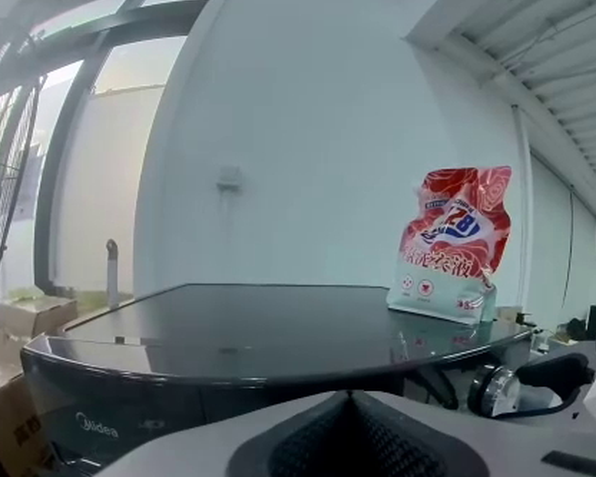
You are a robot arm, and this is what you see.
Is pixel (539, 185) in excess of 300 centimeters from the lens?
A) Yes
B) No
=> B
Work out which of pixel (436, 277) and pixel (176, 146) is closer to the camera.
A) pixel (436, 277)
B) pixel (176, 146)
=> A
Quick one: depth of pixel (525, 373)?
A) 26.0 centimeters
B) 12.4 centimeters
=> B
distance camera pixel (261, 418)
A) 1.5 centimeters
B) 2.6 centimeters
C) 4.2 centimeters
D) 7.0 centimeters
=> D
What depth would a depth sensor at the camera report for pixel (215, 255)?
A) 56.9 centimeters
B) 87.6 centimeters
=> B
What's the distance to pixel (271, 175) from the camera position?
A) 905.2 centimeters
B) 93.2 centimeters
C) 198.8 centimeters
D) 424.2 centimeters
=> B
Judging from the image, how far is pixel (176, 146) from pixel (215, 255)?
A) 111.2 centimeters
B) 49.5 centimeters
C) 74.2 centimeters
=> B
